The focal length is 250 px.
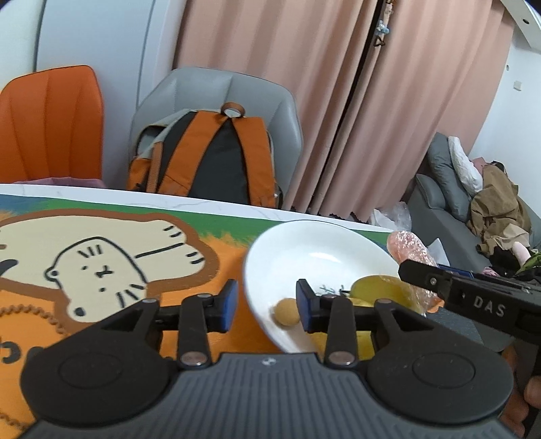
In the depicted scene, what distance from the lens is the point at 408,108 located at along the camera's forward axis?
1.34 m

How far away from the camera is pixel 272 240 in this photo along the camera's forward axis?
0.896 feet

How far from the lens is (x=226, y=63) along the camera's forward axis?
1087mm

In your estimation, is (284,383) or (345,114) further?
(345,114)

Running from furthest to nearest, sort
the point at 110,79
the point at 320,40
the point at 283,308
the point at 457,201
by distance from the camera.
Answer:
the point at 457,201
the point at 320,40
the point at 110,79
the point at 283,308

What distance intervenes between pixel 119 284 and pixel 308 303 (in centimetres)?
19.6

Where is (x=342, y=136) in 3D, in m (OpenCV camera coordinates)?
(0.447, -0.533, 1.413)

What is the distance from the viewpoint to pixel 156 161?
1.668 feet

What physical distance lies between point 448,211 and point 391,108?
919mm

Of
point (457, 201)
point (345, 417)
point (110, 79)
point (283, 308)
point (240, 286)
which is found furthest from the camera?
point (457, 201)

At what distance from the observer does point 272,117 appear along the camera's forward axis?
638 mm

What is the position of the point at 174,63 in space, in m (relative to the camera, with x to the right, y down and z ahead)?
(-0.471, -0.817, 1.019)

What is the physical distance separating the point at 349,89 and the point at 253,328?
139.3 centimetres

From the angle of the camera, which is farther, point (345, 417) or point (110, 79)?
point (110, 79)

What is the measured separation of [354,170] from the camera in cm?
158.0

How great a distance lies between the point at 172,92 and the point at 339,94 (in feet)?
3.30

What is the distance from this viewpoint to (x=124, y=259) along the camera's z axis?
0.24 metres

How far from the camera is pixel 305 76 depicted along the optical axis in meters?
1.18

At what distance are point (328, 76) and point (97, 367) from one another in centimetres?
146.8

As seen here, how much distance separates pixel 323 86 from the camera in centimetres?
122.1

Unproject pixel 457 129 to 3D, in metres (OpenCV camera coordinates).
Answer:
(1.601, -0.808, 1.566)

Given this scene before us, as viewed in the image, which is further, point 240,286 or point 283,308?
point 240,286

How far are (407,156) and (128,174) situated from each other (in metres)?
1.79
